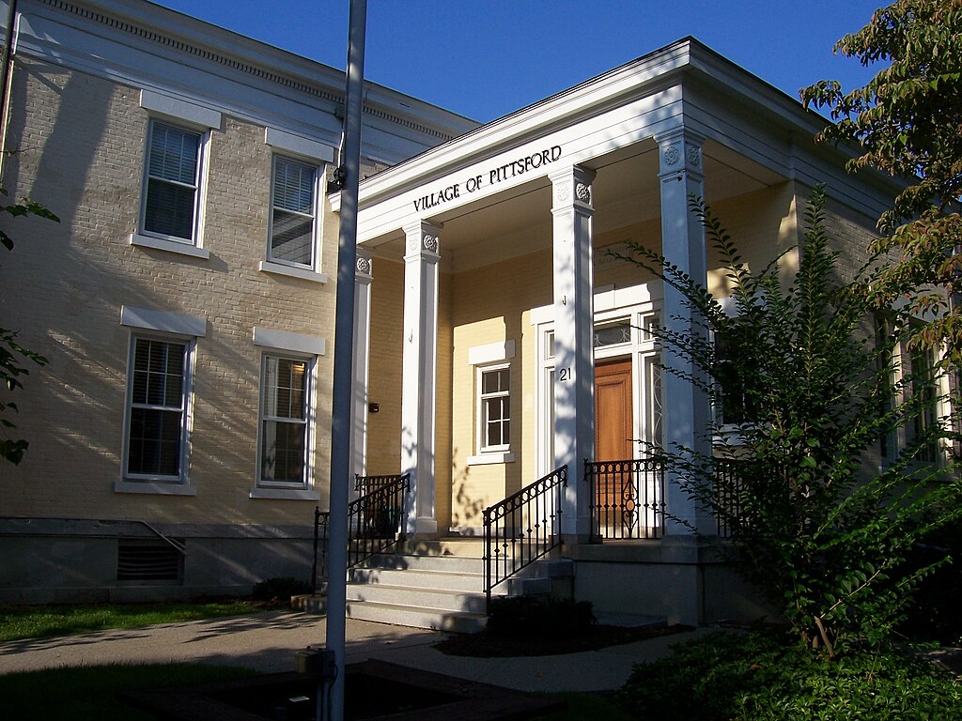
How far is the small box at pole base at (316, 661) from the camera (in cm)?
464.1
